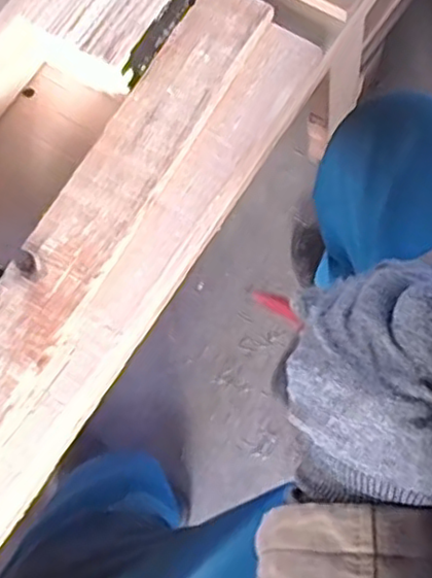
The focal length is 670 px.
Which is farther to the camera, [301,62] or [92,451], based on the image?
[92,451]

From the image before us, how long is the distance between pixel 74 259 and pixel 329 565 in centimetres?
26.7

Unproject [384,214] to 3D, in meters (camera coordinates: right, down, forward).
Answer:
(0.150, -0.066, 0.582)

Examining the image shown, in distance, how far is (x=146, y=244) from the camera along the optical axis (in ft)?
1.588

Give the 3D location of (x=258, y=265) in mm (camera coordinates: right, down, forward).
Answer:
(72, -41, 1118)

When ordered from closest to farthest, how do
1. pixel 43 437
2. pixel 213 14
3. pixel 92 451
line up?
pixel 43 437 < pixel 213 14 < pixel 92 451

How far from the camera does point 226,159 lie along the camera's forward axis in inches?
19.34

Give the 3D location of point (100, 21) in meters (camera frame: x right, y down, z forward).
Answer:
(-0.083, -0.193, 0.482)

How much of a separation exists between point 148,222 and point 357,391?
247 mm

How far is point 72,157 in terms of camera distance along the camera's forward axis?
1.724 feet

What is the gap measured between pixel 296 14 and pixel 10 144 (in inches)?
9.83

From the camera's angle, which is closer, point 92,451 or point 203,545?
point 203,545

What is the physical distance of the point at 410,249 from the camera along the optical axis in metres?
0.562

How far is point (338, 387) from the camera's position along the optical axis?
0.294 metres

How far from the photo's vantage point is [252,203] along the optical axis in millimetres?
1116

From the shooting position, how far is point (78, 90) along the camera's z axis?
1.758 ft

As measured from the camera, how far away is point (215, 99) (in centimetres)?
48.9

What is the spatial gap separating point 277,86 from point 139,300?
19.1 cm

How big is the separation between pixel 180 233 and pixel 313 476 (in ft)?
0.704

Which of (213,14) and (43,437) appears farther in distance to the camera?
(213,14)

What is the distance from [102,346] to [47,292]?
0.051 metres

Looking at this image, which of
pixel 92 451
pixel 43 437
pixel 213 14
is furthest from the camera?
pixel 92 451

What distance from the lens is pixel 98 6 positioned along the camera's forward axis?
485mm
